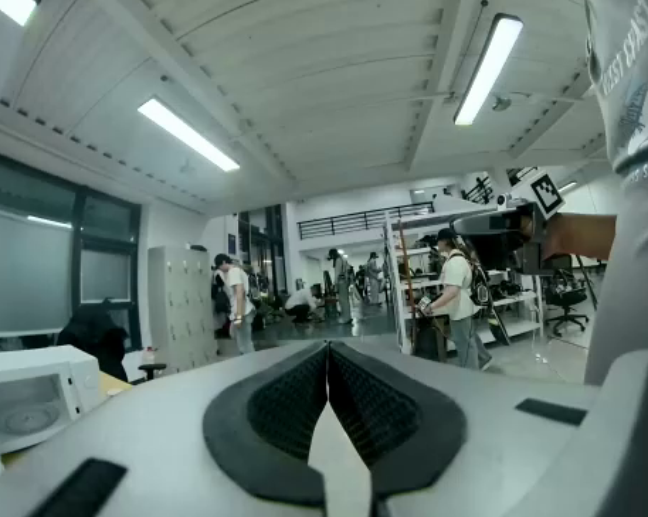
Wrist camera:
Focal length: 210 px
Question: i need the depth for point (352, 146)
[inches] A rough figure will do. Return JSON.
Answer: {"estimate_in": 106}

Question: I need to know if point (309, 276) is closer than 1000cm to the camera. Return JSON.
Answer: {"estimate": true}

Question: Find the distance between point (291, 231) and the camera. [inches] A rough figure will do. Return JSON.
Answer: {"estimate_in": 205}

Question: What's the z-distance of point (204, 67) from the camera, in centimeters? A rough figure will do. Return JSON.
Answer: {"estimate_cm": 120}

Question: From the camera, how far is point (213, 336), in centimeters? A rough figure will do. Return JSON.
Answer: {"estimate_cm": 332}

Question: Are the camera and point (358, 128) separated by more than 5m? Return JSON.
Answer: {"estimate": false}

